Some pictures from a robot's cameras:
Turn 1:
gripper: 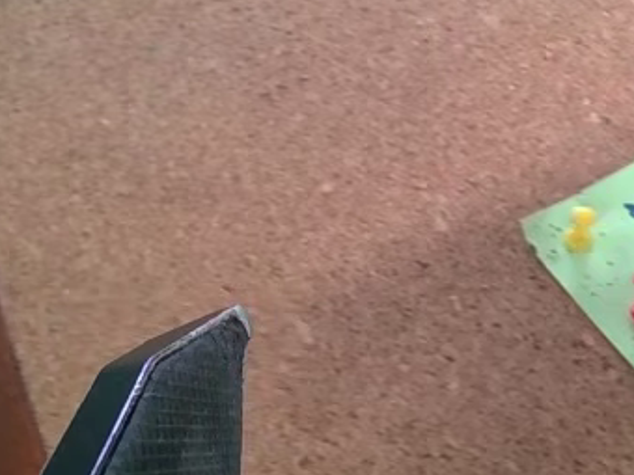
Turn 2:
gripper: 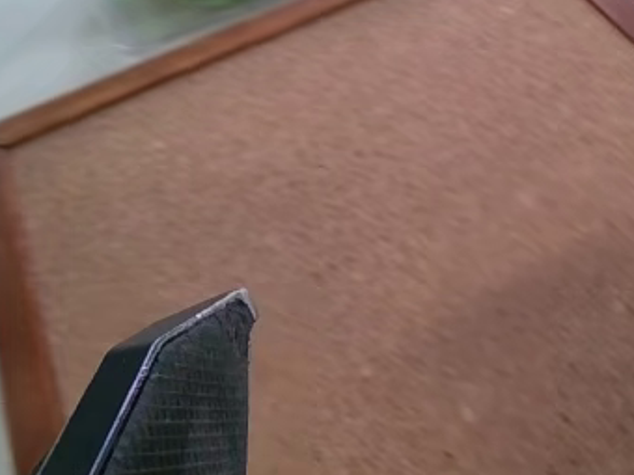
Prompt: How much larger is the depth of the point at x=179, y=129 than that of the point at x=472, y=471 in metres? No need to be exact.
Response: ~0.11 m.

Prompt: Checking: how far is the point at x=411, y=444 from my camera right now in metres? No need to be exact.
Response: ~0.22 m.

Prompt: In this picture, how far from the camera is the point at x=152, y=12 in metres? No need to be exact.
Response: ~0.38 m.

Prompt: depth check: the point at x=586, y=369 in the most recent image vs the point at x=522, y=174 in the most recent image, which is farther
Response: The point at x=522, y=174 in the most recent image.

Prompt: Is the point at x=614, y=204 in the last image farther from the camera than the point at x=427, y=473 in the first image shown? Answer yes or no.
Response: Yes.

